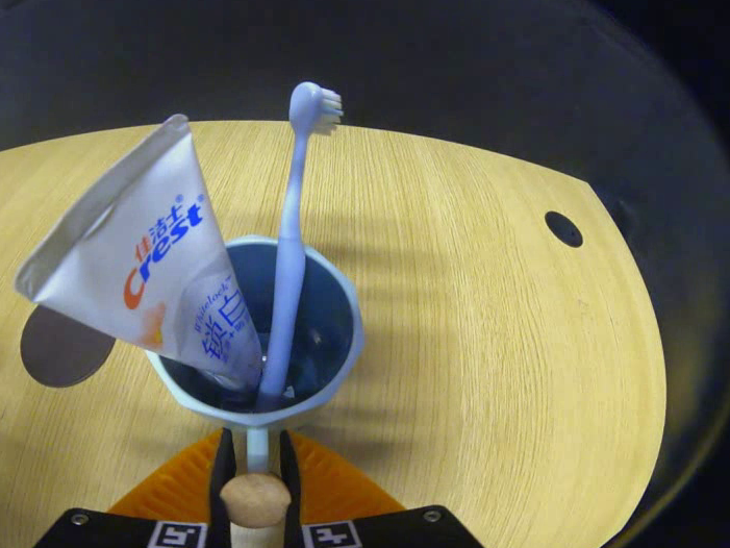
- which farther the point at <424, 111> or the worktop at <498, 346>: The point at <424, 111>
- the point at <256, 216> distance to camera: 26.8 cm
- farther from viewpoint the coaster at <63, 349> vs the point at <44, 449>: The coaster at <63, 349>
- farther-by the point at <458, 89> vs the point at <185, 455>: 20.3 cm
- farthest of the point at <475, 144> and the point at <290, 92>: The point at <475, 144>
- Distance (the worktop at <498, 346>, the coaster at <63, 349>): 33.1 cm
